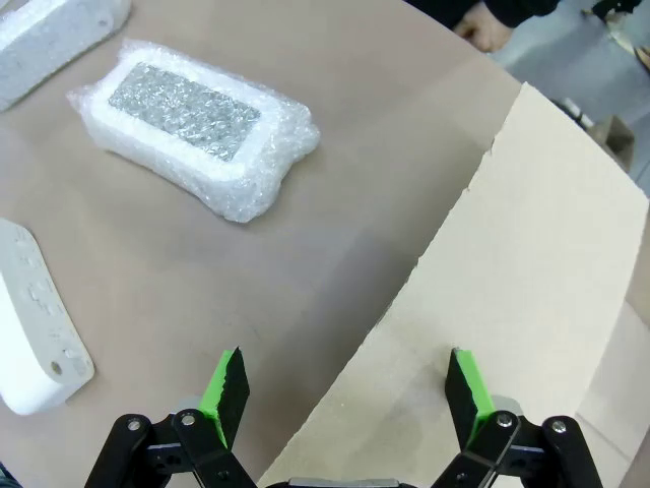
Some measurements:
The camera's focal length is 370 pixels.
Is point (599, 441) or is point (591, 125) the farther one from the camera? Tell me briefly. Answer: Of the pair point (599, 441) and point (591, 125), the one farther out is point (591, 125).
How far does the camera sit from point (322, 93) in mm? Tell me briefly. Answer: Seen from the camera, point (322, 93) lies at a depth of 280 millimeters.
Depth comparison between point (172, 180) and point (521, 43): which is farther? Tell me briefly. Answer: Seen from the camera, of point (172, 180) and point (521, 43) the further one is point (521, 43).
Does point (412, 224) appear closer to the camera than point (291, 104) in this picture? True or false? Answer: False.
